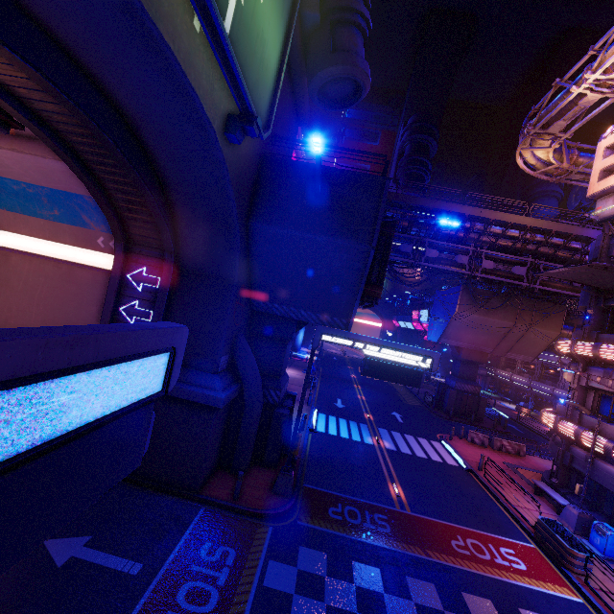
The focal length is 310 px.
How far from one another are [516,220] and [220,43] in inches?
1064

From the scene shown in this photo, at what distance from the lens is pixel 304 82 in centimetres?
1455

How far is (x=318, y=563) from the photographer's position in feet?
32.8

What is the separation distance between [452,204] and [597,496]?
21152 mm

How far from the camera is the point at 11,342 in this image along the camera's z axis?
5.98 ft

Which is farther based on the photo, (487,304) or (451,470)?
(487,304)

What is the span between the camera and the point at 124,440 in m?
3.17

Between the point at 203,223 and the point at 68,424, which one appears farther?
the point at 203,223

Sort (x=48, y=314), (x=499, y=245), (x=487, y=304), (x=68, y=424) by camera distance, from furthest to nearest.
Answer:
(x=487, y=304), (x=499, y=245), (x=48, y=314), (x=68, y=424)

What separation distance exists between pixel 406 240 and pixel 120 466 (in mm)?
28446

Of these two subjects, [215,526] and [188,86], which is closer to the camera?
[188,86]

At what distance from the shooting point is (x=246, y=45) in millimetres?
7223

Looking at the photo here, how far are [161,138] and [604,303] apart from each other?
2352 cm

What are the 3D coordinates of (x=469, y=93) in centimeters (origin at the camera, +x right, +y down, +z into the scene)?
(3966, -5206, 7488)

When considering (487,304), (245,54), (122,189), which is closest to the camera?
(245,54)

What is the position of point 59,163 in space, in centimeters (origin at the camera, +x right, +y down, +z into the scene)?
(-825, -479, 1025)

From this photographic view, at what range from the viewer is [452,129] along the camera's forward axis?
77500 millimetres

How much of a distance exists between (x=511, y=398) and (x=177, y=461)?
187 feet

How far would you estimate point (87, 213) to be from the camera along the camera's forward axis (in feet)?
40.2

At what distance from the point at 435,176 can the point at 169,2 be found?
77227 millimetres

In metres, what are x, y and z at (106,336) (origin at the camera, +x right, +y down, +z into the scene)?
(-1.70, 0.25, 2.61)

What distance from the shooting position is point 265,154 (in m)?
12.3

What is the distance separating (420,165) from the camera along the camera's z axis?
5816 centimetres
